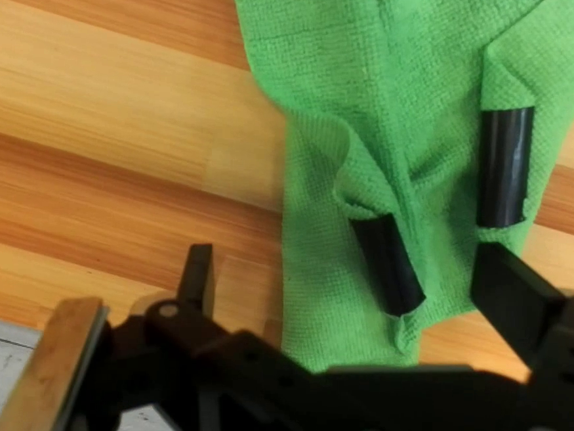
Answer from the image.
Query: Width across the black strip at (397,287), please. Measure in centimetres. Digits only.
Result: 1.6
